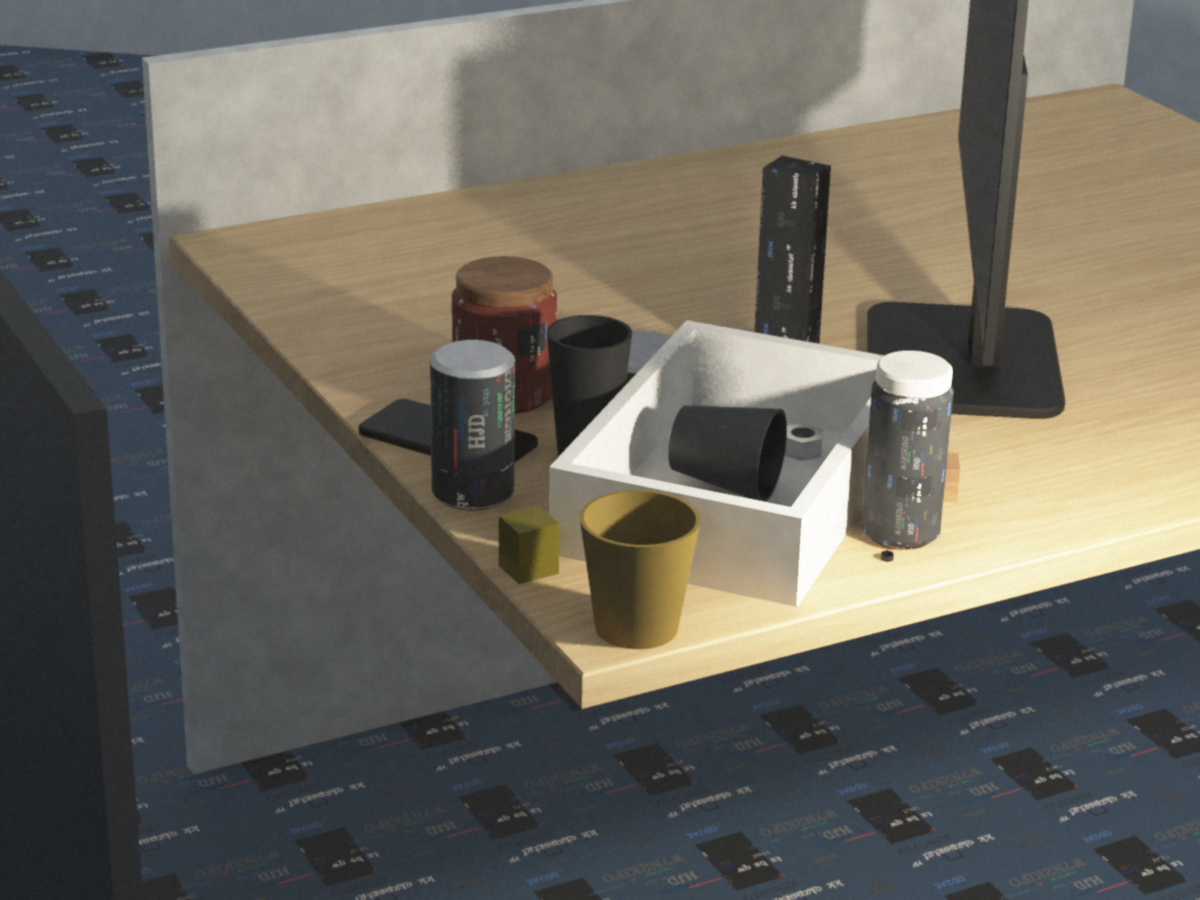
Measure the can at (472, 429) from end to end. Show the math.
Physical span ≈ 13.4 cm
Edge pixels: (472, 340), (472, 510)
Span in the image = 510 - 340 = 170 px
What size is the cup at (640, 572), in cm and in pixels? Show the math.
Physical span ≈ 11.6 cm
Edge pixels: (640, 490), (640, 648)
Span in the image = 648 - 490 = 158 px
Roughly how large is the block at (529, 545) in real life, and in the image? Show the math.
Physical span ≈ 5.5 cm
Edge pixels: (529, 508), (529, 581)
Span in the image = 581 - 508 = 73 px
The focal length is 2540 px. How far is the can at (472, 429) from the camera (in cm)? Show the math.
Depth = focal length * physical span / span in the image = 2540 * 13.4 / 170 = 200.2 cm
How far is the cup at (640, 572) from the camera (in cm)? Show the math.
Depth = focal length * physical span / span in the image = 2540 * 11.6 / 158 = 186.5 cm
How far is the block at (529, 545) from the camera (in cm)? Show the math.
Depth = focal length * physical span / span in the image = 2540 * 5.5 / 73 = 191.4 cm
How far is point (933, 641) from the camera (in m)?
3.081
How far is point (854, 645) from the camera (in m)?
3.069
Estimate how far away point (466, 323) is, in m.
2.138
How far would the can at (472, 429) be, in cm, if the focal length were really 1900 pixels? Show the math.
Depth = focal length * physical span / span in the image = 1900 * 13.4 / 170 = 149.8 cm
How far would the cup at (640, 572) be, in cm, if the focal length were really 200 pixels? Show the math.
Depth = focal length * physical span / span in the image = 200 * 11.6 / 158 = 14.7 cm
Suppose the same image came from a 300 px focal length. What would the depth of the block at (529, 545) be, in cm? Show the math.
Depth = focal length * physical span / span in the image = 300 * 5.5 / 73 = 22.6 cm
